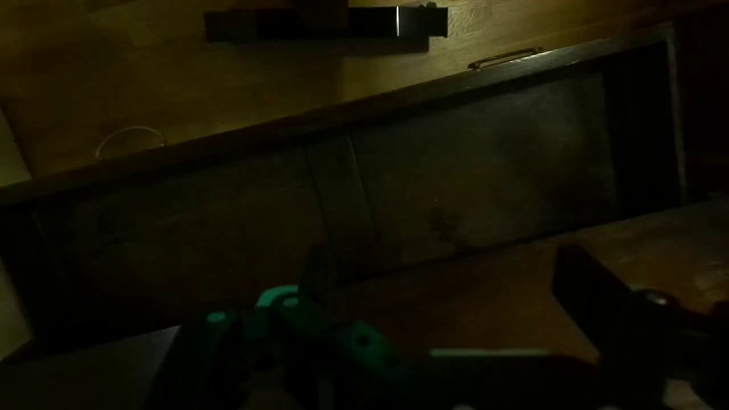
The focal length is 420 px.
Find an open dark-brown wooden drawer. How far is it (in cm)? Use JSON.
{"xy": [484, 156], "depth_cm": 61.7}
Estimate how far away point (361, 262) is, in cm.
63.4
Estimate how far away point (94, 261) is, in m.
0.609
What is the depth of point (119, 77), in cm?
120.5
